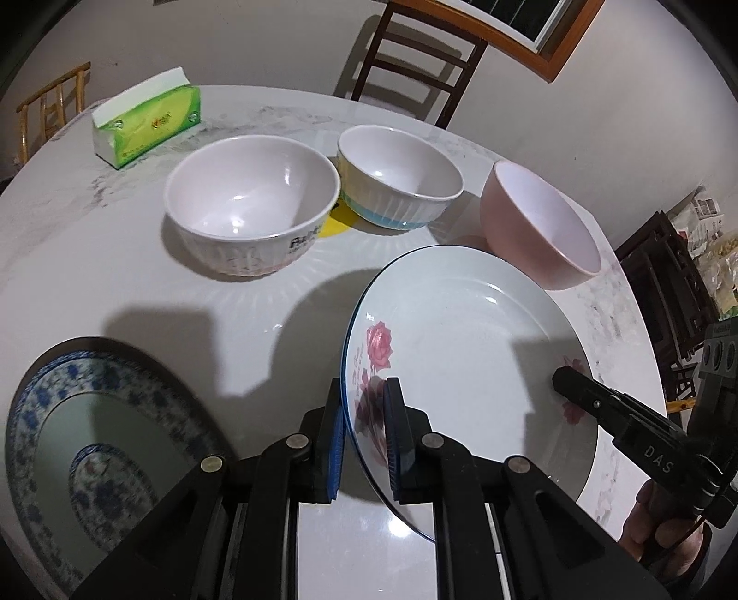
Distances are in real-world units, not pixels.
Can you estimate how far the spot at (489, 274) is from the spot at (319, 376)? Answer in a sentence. Measured point to point, the spot at (319, 376) and the spot at (489, 274) are 128 millimeters apart.
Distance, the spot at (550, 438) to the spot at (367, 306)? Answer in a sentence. The spot at (367, 306) lies at a distance from the spot at (550, 438) of about 145 millimeters.
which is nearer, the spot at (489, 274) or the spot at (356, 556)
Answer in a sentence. Of the two, the spot at (489, 274) and the spot at (356, 556), the one nearest the camera is the spot at (356, 556).
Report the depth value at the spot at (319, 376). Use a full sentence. The distance between the camera and the spot at (319, 376) comes out to 171 millimeters.
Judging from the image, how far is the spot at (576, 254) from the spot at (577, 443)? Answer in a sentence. In the real scene, the spot at (576, 254) and the spot at (577, 443) are separated by 221 millimeters, point to point.
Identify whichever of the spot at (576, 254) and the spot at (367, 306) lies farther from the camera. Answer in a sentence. Between the spot at (367, 306) and the spot at (576, 254), the one that lies farther from the camera is the spot at (576, 254).
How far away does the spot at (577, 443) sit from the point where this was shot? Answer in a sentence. Looking through the camera, the spot at (577, 443) is about 130 millimeters away.
